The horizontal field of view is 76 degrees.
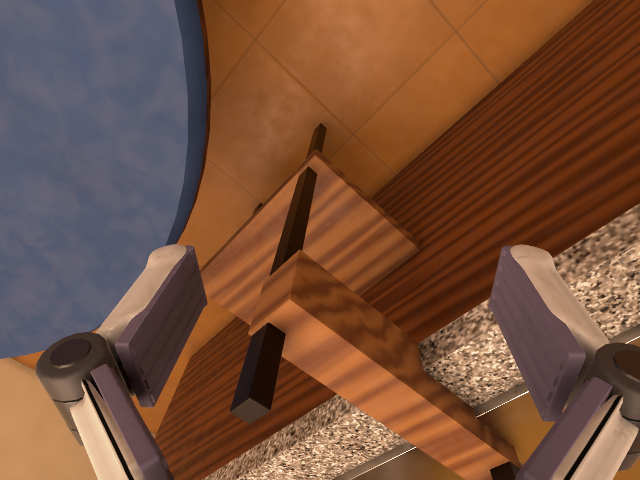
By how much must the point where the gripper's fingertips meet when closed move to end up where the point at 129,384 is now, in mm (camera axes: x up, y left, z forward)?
(-27, 59, -26)

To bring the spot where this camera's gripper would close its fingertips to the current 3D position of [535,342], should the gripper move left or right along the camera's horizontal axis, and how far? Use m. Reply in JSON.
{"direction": "right", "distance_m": 0.046}

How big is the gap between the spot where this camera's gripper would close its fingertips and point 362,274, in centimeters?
86.8

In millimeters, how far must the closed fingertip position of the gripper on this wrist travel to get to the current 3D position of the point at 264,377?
301

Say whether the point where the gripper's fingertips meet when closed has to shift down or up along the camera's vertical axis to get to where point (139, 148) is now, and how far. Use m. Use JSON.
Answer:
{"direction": "up", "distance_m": 0.139}

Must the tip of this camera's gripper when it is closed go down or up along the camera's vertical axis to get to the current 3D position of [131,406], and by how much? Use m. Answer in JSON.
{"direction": "down", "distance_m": 0.022}

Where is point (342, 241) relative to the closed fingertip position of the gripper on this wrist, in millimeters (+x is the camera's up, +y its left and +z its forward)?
(8, -44, 814)

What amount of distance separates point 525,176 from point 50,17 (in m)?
0.817

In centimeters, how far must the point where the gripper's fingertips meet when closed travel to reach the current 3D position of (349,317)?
37.9

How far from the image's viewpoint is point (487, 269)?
2.403 feet

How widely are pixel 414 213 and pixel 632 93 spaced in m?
0.508

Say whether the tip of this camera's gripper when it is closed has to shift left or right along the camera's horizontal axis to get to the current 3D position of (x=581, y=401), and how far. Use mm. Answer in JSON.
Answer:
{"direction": "right", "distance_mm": 42}

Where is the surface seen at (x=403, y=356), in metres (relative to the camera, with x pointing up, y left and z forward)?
(-0.154, -0.110, 0.538)

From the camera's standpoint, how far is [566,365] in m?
0.090

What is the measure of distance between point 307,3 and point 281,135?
0.381 m

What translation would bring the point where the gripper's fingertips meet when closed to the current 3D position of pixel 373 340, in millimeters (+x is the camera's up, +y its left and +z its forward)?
(-114, -59, 374)

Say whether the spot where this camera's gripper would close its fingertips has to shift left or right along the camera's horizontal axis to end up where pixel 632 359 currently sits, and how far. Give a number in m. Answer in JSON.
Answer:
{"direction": "right", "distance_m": 0.057}

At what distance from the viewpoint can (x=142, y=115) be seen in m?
0.543

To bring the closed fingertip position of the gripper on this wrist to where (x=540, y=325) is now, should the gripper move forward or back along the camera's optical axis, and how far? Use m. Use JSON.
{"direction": "back", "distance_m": 0.036}

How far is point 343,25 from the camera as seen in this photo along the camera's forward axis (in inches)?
44.89
